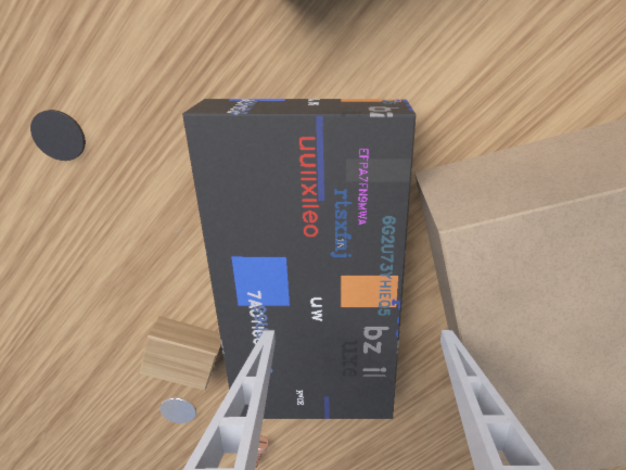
Operator: Give the up/down error between the gripper's forward axis and the box at 307,243, measured in the wrist camera view. A rough figure will do.
Robot: 23mm up.
Operator: tool tip to the bolt, distance please
A rough figure will do.
Robot: About 175mm.
Operator: Is the coin at 58,135 rightward of where the gripper currently is?
Robot: No.
Operator: how much further does the gripper need to advance to be level with the box at 307,243
A rough figure will do.
Robot: About 37mm.
Operator: Before grasping the block at 180,353, should you move the gripper right?
Robot: No.
Operator: Operator question: how far should I jog the arm left/right and up/down to center on the coin at 178,409? A rough figure will do.
Robot: 118mm left, then 123mm down.
Operator: Relative to the gripper, is the box at 578,283 on the left?
Robot: No.
Operator: Tell me how far the end effector's fingertips are from the surface at 26,464. A rough figure will do.
Robot: About 313mm.
